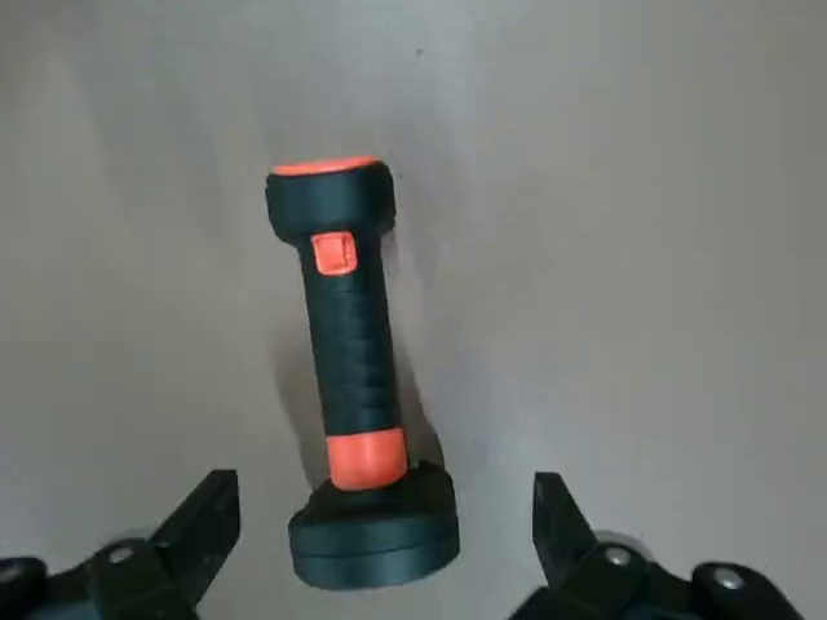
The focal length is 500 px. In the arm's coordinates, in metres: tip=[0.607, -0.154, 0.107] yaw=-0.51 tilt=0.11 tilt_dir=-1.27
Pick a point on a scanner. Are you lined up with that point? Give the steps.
Scanner: pixel (355, 386)
Spot straight below the gripper: (388, 425)
Error right in the picture: about -0.012 m
Error up in the picture: about 0.016 m
Picture right, in the arm's axes = (cos(yaw), sin(yaw)) = (cos(-0.51), sin(-0.51)) = (0.873, -0.488)
Picture up, in the arm's axes = (-sin(yaw), cos(yaw)) = (0.488, 0.873)
Move = error right * picture right + error up * picture up = -0.012 * (0.873, -0.488) + 0.016 * (0.488, 0.873) = (-0.003, 0.020) m
Goal = tip + move = (0.607, -0.154) + (-0.003, 0.020) = (0.604, -0.134) m
Length of the move = sqrt((-0.003)^2 + 0.020^2) = 0.02022 m
Lined up (within 0.02 m)? 0.02022 >= 0.02, so no
